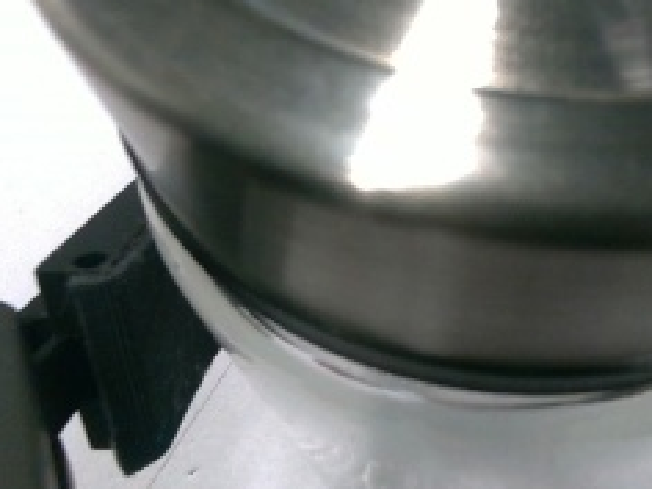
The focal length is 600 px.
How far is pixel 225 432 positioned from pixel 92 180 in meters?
0.12

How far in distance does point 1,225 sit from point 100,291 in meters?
0.18

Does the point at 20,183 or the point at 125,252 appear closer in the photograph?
the point at 125,252

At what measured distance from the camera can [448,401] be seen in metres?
0.07

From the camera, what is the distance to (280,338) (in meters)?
0.07

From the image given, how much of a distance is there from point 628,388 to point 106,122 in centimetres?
24.0

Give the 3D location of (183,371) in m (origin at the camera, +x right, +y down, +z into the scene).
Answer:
(-0.020, 0.018, 0.091)

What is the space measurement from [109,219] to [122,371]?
2.1cm

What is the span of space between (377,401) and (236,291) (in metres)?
0.02

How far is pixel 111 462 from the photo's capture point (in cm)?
18.3

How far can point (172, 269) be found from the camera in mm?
85

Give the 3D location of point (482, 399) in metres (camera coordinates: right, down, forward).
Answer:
(0.018, 0.018, 0.068)

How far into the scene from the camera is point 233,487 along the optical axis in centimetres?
17.4

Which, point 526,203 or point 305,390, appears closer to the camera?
point 526,203

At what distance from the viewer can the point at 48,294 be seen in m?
0.08

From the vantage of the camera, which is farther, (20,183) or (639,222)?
(20,183)

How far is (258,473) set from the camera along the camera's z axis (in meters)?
0.17

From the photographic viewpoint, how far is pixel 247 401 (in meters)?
0.19

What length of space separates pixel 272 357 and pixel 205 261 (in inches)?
0.57

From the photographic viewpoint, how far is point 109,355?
0.260ft

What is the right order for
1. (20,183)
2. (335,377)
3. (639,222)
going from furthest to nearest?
(20,183) → (335,377) → (639,222)

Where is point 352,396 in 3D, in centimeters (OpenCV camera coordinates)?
(0.3, 1.9, 7.5)

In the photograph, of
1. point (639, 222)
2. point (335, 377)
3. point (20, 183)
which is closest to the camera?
point (639, 222)
